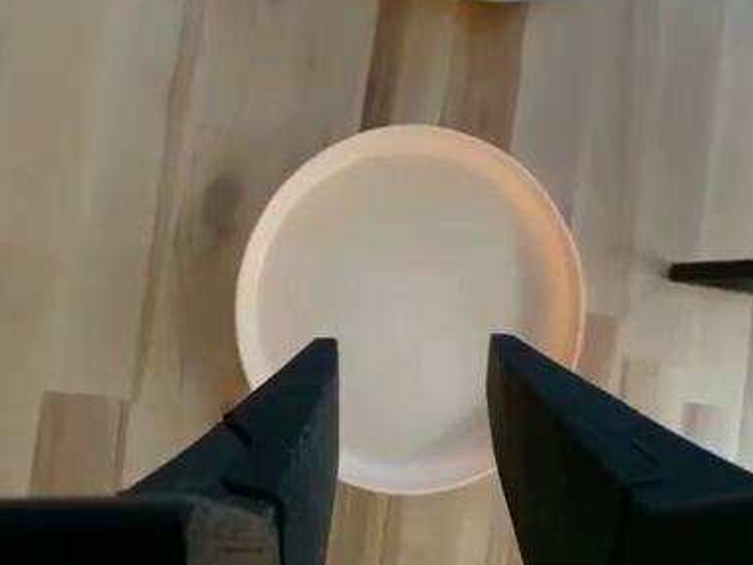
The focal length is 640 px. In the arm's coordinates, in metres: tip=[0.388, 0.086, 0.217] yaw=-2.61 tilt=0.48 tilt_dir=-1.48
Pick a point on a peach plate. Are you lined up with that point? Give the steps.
Peach plate: at (409, 306)
Going straight down, the gripper lands at: (282, 322)
Offset right in the image ≈ 0.068 m
Offset up in the image ≈ 0.009 m
Image right, in the arm's axes = (cos(yaw), sin(yaw)) = (cos(-2.61), sin(-2.61)) = (-0.862, -0.507)
Image up, in the arm's axes = (-sin(yaw), cos(yaw)) = (0.507, -0.862)
Move = offset right · image right + offset up · image up = 0.068 · (-0.862, -0.507) + 0.009 · (0.507, -0.862) = (-0.054, -0.042) m
Goal = tip + move = (0.388, 0.086) + (-0.054, -0.042) = (0.334, 0.044) m
Length of the move = √((-0.054)² + (-0.042)²) = 0.068 m
Lined up (within 0.02 m)? 0.068 ≥ 0.02, so no
